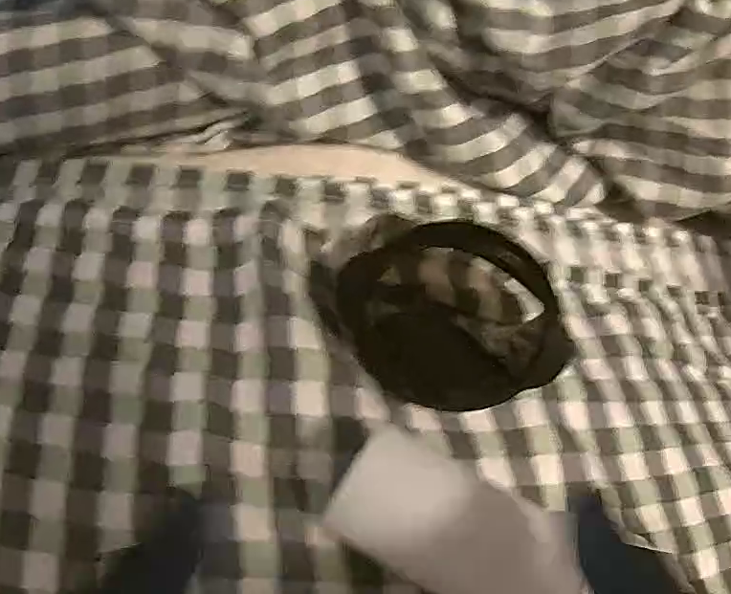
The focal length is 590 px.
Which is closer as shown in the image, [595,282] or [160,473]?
[160,473]

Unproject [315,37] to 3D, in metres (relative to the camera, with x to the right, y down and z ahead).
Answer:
(-0.021, -0.105, 0.223)

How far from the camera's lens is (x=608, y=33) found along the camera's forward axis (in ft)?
0.689

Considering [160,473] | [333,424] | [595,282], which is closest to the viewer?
[160,473]

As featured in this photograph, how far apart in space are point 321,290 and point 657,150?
0.561 ft

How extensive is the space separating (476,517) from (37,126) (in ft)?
0.670

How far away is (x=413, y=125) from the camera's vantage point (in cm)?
25.0

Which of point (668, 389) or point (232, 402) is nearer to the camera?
point (232, 402)

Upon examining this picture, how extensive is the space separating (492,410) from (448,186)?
109mm

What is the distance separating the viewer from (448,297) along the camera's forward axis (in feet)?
0.697

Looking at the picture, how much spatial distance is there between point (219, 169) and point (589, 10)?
162mm

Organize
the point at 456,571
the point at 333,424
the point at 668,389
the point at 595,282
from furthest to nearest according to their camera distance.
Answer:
the point at 595,282 → the point at 668,389 → the point at 333,424 → the point at 456,571

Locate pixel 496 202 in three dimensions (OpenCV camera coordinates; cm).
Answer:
(5.7, -4.2, 25.3)

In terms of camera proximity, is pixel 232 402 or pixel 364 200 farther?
pixel 364 200

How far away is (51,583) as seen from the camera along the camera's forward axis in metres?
0.117

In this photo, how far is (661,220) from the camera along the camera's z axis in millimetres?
269

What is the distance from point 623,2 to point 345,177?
13.7 cm

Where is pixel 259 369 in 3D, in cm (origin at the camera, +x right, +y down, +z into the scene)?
(-3.1, 2.1, 17.2)

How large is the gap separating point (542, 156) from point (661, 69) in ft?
0.241

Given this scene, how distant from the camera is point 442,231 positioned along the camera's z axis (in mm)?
163

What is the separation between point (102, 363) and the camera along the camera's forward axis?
0.161 m

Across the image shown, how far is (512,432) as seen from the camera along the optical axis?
18.0 centimetres

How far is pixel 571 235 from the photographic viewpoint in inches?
9.96
